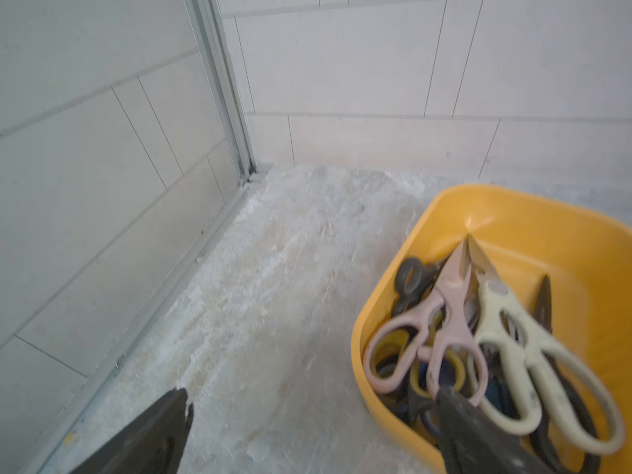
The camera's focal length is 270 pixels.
<question>The scissors at (452, 324): how far in front of the fingers, along the direction the hand points, in mm?</question>
<answer>85 millimeters</answer>
<question>how far forward must the claw go to be level with the yellow storage box at (621, 266)
I need it in mm.</question>
<answer>126 millimeters</answer>
<question>is the yellow storage box at (621, 266) on the gripper's right side
Yes or no?</question>
<answer>yes</answer>
<question>Is the scissors at (452, 324) rightward of where the gripper currently is? Yes or no?</question>
<answer>yes</answer>
